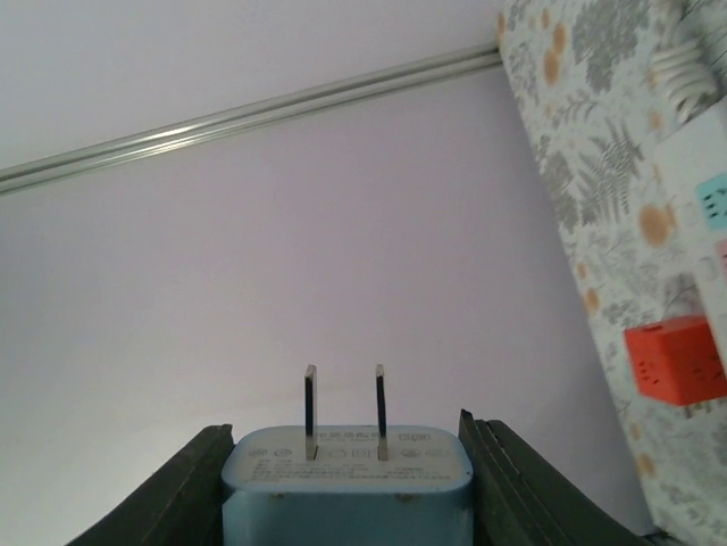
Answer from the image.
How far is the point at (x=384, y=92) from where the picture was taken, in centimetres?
78
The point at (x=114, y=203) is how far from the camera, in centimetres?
77
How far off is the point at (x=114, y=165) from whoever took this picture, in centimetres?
78
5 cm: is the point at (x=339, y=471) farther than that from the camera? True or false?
True.
